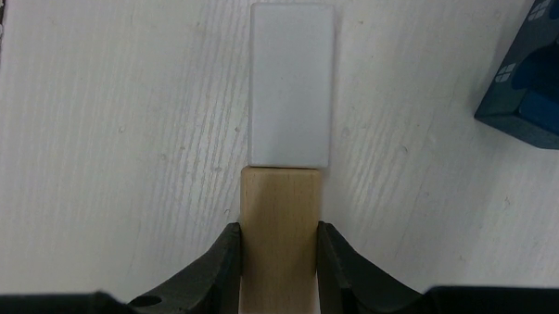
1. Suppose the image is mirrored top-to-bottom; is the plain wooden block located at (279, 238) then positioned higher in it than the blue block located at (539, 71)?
yes
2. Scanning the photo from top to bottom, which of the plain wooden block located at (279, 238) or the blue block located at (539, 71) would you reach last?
the plain wooden block
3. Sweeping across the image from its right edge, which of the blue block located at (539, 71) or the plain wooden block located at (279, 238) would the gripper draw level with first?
the blue block
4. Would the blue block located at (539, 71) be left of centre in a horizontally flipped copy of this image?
yes
